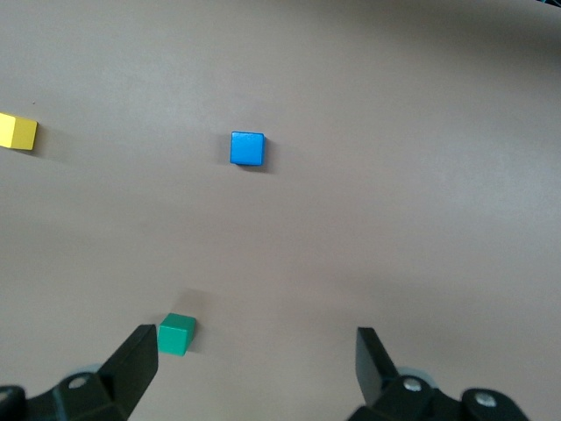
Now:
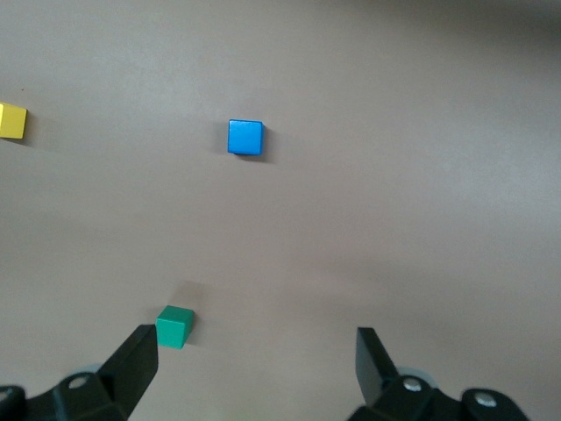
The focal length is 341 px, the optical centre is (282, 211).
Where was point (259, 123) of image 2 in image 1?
[261, 135]
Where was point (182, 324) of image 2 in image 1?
[184, 332]
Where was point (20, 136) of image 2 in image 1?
[30, 147]
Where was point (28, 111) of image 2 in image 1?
[38, 124]
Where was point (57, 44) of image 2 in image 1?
[68, 60]
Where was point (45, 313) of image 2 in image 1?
[49, 320]
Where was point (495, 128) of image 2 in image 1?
[489, 139]
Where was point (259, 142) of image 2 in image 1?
[260, 153]
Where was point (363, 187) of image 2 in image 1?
[361, 196]
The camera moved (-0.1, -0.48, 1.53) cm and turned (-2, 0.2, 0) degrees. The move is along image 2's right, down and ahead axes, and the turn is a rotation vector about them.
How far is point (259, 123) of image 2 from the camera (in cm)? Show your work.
Match in image 1: (261, 135)
Lens distortion: small
With the camera's turn undone = (261, 135) rotated by (2, -0.2, 0) degrees = (260, 122)
Parallax in x = 260 - 259 = 1 px, too small to triangulate
Estimated depth: about 50.6 cm
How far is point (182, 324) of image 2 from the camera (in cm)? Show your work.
Match in image 1: (184, 332)
Lens distortion: small
With the camera's turn undone = (184, 332) rotated by (2, -0.2, 0) degrees = (184, 319)
Parallax in y = 319 - 324 = -5 px, too small to triangulate
Estimated depth: about 55.8 cm
